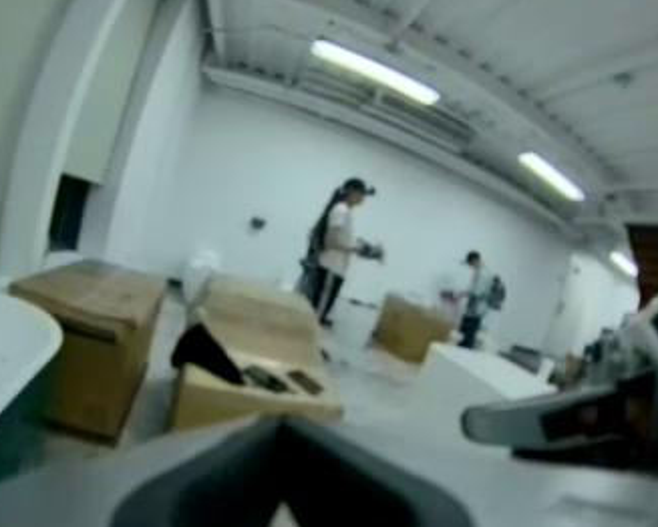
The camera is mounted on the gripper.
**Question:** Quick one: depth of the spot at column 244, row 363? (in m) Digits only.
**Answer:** 1.048

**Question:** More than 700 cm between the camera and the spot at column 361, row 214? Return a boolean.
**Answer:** False

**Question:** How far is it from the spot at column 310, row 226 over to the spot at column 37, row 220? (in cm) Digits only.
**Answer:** 290.8

